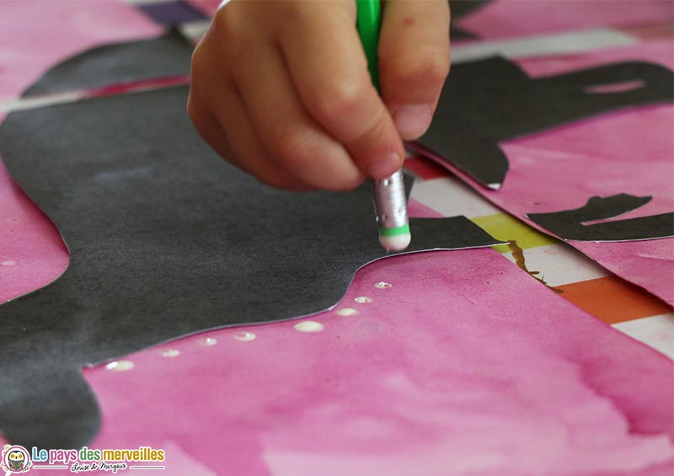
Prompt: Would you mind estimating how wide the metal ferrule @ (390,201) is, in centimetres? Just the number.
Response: 0.7

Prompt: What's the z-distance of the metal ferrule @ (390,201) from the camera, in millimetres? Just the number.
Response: 295

